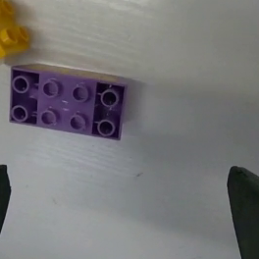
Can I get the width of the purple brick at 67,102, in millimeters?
32
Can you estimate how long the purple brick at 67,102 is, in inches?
2.5
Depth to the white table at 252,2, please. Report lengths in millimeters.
197
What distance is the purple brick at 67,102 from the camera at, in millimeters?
206
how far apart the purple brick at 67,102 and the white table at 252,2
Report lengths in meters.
0.109
